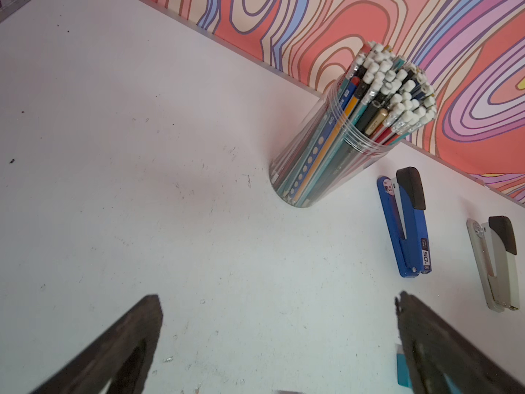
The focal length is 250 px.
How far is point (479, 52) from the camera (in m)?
0.396
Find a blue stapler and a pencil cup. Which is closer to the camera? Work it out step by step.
Blue stapler: pixel (401, 195), depth: about 37.8 cm
Pencil cup: pixel (330, 151), depth: about 24.1 cm
Compare the depths: 24.1 < 37.8
Closer: pencil cup
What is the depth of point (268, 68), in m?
0.435
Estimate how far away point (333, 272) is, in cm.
30.9
